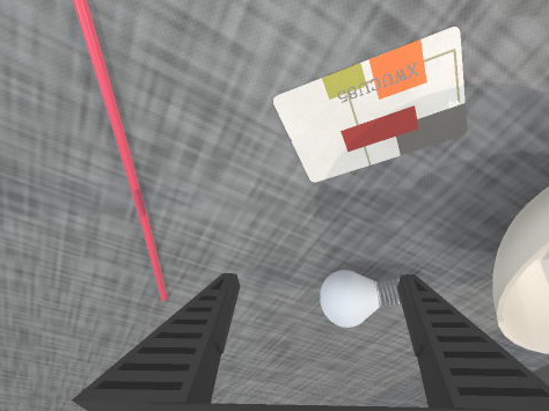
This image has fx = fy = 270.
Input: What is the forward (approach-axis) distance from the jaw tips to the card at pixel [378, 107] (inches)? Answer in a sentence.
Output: The fingertips would draw level with the card at pixel [378, 107] after a forward move of 2.2in.
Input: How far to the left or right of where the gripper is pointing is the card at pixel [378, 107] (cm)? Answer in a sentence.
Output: Laterally, the card at pixel [378, 107] lies away from the gripper tips by 2.8cm right.
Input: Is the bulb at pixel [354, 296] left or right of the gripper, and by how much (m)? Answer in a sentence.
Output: The horizontal offset in the image from the tool tip to the bulb at pixel [354, 296] is 0.024m right.
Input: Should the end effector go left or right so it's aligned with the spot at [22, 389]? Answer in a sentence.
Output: To line up with the spot at [22, 389], the gripper must shift left.
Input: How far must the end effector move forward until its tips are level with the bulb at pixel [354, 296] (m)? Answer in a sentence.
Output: Measured along the approach axis, the fingertips are short of the bulb at pixel [354, 296] by 0.027m.
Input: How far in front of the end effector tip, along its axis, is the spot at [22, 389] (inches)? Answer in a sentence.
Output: The approach depth from the fingertips to the spot at [22, 389] is about 1.5in.
